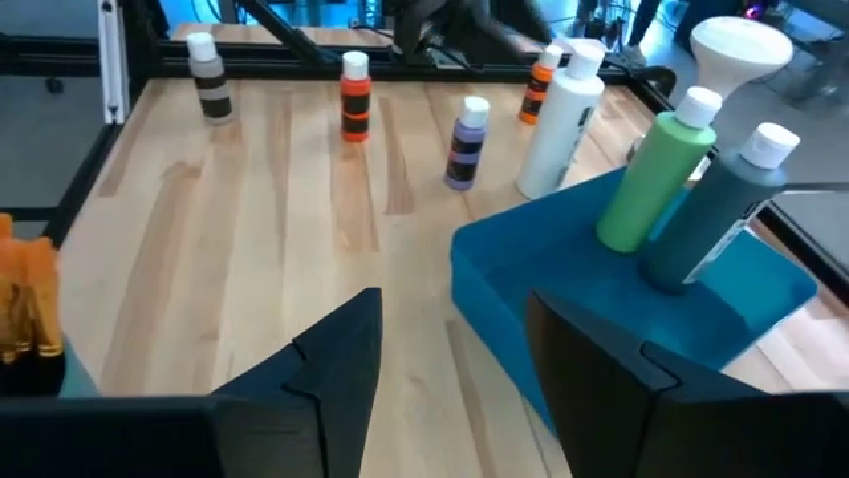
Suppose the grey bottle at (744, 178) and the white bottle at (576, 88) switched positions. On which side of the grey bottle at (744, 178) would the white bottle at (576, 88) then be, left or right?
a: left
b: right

b: right

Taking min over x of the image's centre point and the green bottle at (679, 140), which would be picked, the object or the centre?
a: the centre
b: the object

a: the centre

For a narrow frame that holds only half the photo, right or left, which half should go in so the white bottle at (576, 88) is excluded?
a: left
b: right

a: left

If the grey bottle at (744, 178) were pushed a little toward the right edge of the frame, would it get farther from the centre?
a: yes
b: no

a: yes

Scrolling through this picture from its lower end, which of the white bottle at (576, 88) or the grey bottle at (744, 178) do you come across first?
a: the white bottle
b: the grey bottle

b: the grey bottle

